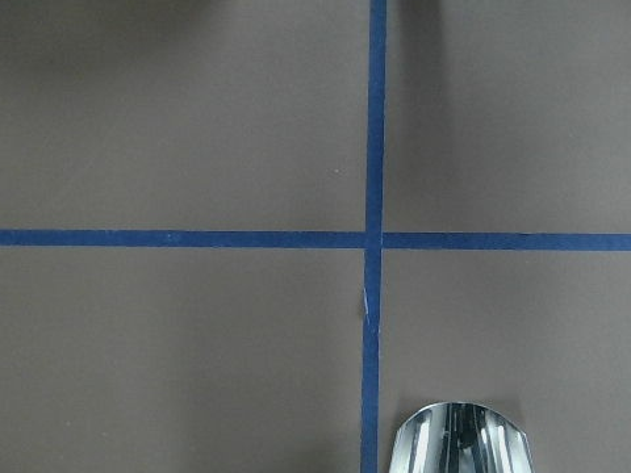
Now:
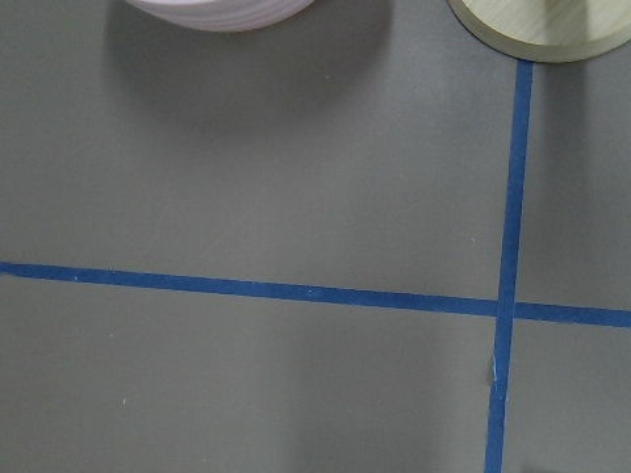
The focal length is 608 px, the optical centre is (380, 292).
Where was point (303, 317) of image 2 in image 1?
[163, 264]
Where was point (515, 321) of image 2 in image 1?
[384, 251]
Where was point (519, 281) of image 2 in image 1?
[386, 211]
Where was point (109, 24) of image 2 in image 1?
out of view
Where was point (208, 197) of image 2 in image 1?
[50, 142]
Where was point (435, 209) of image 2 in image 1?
[295, 141]
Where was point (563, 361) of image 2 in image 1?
[433, 289]
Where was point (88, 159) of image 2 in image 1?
out of view
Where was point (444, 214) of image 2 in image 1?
[305, 146]
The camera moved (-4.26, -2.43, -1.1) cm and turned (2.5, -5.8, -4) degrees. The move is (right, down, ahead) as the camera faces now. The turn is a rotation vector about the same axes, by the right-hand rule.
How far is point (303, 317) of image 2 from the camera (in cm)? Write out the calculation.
In image 1: (163, 264)
Lens distortion: small
Corrected for the turn = (163, 264) rotated by (-2.5, 5.8, 4) degrees = (232, 279)
Shift in x = 232 - 303 = -71 px
Pixels from centre = 232 - 380 = -148 px
Depth = (focal length × move right - pixels from centre × move ahead) / shift = (608 × (-4.26) - (-148) × (-1.1)) / (-71) = (-2590.08 - 162.8) / (-71) = -2752.88 / (-71) = 38.8 cm
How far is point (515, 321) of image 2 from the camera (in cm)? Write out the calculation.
In image 1: (384, 251)
Lens distortion: small
Corrected for the turn = (384, 251) rotated by (-2.5, 5.8, 4) degrees = (448, 280)
Shift in x = 448 - 515 = -67 px
Pixels from centre = 448 - 380 = 68 px
Depth = (focal length × move right - pixels from centre × move ahead) / shift = (608 × (-4.26) - 68 × (-1.1)) / (-67) = (-2590.08 - (-74.8)) / (-67) = -2515.28 / (-67) = 37.5 cm
